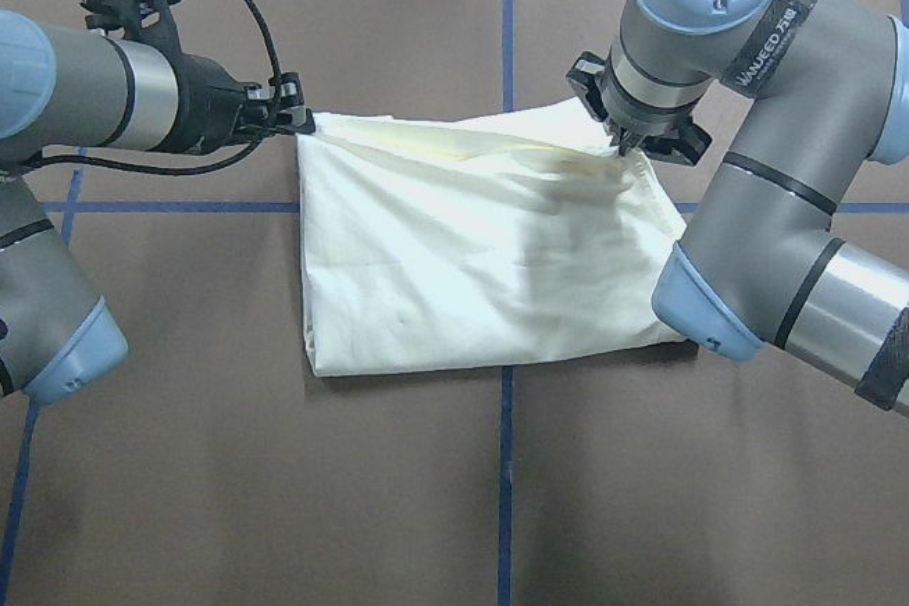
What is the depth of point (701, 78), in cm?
63.5
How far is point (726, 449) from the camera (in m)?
0.821
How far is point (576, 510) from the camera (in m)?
0.801
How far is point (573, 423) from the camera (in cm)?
82.6
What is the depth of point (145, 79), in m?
0.651
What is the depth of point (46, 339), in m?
0.647
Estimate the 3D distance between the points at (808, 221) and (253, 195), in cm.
53.4
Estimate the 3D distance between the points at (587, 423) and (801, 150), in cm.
34.0
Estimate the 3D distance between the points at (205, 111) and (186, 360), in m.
0.242
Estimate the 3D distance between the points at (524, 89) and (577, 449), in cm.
35.6
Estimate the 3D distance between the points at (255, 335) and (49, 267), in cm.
22.2
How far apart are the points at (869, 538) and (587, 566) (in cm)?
23.2
